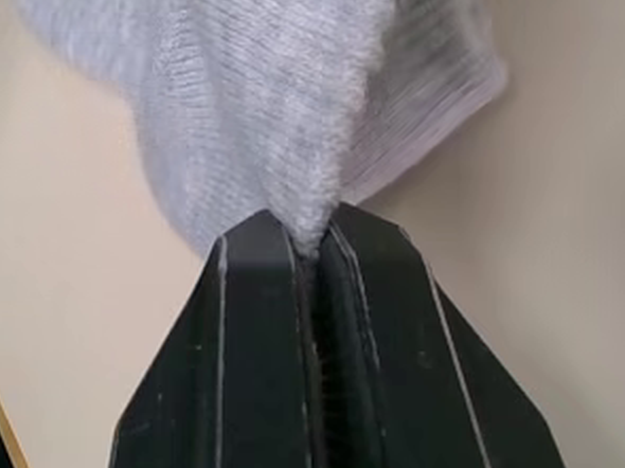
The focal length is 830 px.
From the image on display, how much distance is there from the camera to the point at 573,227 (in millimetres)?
127

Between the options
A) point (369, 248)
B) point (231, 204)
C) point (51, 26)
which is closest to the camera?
point (369, 248)

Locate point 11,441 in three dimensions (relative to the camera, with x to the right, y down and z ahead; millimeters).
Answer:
(-84, 58, 231)

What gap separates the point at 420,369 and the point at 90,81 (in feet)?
0.61

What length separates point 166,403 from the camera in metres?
0.07

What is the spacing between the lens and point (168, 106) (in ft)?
0.42

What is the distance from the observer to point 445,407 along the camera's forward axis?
2.58 inches

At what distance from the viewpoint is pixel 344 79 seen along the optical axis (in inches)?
3.40

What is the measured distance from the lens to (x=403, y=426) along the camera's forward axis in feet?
0.21

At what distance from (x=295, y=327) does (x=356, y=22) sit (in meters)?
0.03

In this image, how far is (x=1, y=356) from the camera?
23.8cm

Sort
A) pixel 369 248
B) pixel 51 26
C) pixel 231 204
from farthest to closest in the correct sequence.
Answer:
1. pixel 51 26
2. pixel 231 204
3. pixel 369 248

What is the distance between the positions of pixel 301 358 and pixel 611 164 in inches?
2.96

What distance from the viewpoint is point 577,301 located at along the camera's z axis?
0.411 ft

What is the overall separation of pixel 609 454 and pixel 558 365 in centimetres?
1.4

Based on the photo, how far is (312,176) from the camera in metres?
0.09

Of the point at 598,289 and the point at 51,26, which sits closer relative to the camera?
the point at 598,289

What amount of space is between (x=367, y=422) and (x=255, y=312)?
0.01 metres

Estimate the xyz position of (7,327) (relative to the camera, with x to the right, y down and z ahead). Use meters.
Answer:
(-0.089, 0.027, 0.240)

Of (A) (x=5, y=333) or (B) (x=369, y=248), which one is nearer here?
(B) (x=369, y=248)

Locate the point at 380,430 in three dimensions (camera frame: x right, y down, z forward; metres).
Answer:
(0.005, 0.014, 0.063)
